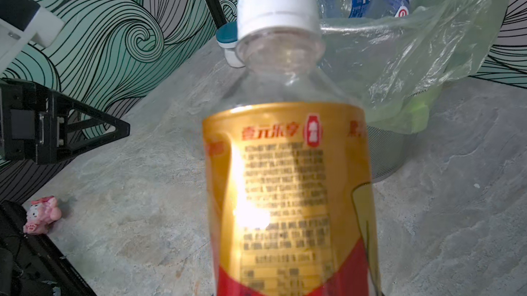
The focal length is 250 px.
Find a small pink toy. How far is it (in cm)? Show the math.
Position in the image: (43, 211)
Endpoints: (42, 198), (42, 233)
Span in the image = 233 − 198 = 35 px
True span ≈ 6.5 cm
Distance = focal length × true span ÷ span in the image = 250 × 6.5 ÷ 35 = 46.4 cm
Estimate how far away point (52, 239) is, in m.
0.480
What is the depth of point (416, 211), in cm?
39.7
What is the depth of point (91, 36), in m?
0.589
